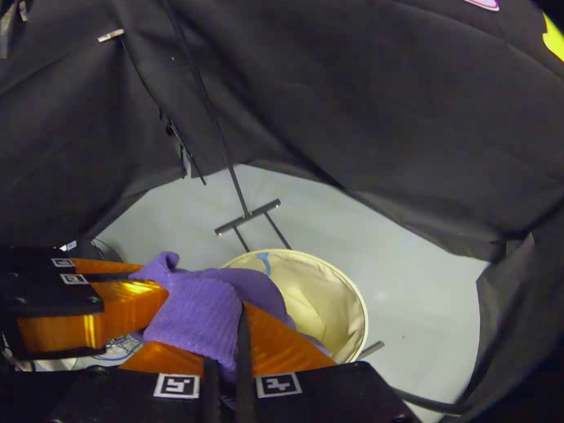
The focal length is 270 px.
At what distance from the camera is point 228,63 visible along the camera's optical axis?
682 mm

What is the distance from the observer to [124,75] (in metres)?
0.75

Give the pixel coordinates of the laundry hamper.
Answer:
[328, 298]

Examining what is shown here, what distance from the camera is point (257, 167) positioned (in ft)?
3.36

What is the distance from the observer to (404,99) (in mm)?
540

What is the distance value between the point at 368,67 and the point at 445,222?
1.789 feet

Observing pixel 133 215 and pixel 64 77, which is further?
pixel 133 215

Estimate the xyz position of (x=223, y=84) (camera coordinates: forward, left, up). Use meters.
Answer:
(0.763, 0.180, 0.487)

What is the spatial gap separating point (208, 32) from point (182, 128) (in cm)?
52.0

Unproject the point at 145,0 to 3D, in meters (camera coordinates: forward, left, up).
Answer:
(0.495, 0.403, 0.804)

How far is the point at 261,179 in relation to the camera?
0.99 meters

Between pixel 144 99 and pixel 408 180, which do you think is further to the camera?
pixel 144 99

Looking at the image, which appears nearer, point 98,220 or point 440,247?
point 440,247

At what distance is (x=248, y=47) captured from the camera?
60.4 cm

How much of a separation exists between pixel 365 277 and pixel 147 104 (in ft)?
3.64

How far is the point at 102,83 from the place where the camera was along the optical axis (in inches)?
27.24

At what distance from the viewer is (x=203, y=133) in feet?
3.36

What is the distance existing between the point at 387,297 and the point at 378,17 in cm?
78.4

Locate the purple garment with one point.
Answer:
(206,309)
